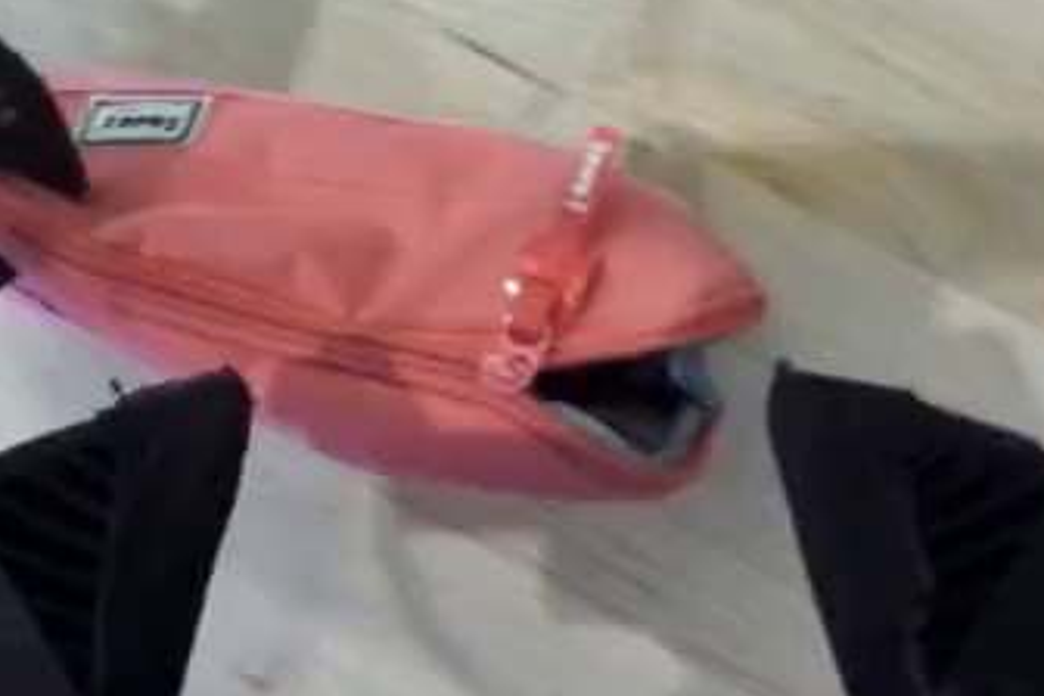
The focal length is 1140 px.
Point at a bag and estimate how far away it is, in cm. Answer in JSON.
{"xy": [464, 296], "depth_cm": 27.8}
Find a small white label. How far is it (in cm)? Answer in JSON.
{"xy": [160, 119], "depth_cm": 30.5}
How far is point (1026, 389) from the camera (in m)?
0.328
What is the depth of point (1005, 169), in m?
0.324
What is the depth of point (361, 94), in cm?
34.5
